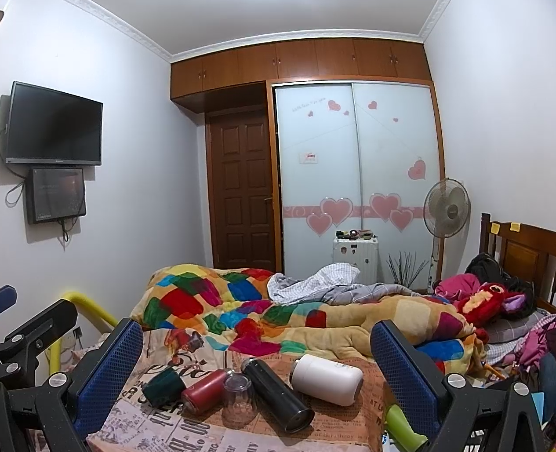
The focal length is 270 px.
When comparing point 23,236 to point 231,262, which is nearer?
point 23,236

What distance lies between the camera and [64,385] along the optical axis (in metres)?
0.055

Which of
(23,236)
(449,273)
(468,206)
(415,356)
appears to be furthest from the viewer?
(449,273)

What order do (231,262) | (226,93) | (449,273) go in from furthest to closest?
(231,262) > (226,93) > (449,273)

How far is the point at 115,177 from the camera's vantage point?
1696 millimetres

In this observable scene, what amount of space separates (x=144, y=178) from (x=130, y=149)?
300 millimetres

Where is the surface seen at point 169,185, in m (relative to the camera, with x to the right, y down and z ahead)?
(-1.036, -0.402, 2.469)

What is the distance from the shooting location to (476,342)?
27.33 inches

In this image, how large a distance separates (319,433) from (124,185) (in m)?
1.998

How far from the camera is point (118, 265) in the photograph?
1.707 metres

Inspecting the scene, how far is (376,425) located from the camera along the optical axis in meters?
0.388

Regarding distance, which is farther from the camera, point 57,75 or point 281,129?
point 281,129

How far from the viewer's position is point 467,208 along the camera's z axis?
1.639 meters

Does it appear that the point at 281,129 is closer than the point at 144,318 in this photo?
No

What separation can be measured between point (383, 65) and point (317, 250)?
1.852 meters

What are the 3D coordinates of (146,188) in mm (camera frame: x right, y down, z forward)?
(-1098, -333, 2091)

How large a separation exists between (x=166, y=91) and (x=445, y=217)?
8.882 ft

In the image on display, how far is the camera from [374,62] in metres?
2.067

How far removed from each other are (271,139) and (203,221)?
139.8 cm

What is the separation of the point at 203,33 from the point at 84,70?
1.190m

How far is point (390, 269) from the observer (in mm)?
2264

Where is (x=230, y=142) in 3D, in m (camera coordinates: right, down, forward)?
(-0.539, -0.979, 3.045)

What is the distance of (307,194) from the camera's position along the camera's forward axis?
2370 millimetres
